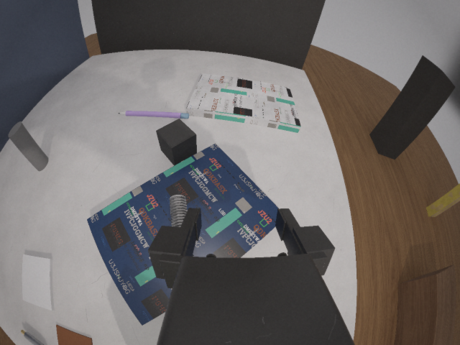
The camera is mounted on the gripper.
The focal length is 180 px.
**Question:** If the gripper moves 3 cm in the direction it points, is it still short of the book at (x=148, y=209), or not?
**Answer:** No.

**Question:** Tell the distance of the fingers tips to the block at (x=177, y=141). Answer in cm.
**Answer:** Something like 9.9 cm.

**Question:** The pen is to the right of the end effector, true?
**Answer:** No.

**Question:** Work out how much the end effector should move sideways and vertically to point at pixel (x=241, y=64). Answer in cm.
**Answer:** Move 2.3 cm to the right and 21.5 cm up.

